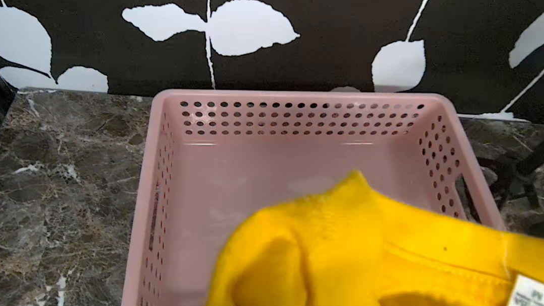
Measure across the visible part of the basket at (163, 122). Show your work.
Actual span ≈ 36.8 cm
Edges: (128, 255), (452, 105)
Apparent span = √((452 − 128)² + (255 − 105)²) = 357 px
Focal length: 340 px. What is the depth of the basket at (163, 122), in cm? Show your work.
Depth = focal length × actual span ÷ apparent span = 340 × 36.8 ÷ 357 = 35.0 cm
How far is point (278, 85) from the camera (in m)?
0.462
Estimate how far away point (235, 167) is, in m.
0.421
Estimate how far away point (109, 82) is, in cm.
45.4
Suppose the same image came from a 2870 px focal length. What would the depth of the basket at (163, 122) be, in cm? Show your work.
Depth = focal length × actual span ÷ apparent span = 2870 × 36.8 ÷ 357 = 295.8 cm
